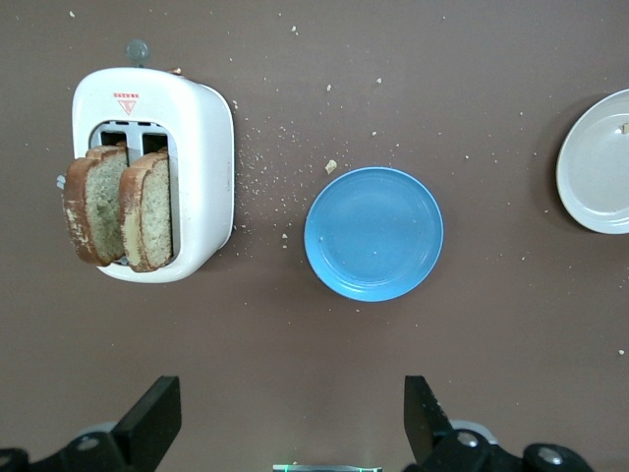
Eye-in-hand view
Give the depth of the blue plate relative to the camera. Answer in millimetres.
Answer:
554
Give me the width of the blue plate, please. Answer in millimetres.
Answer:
196
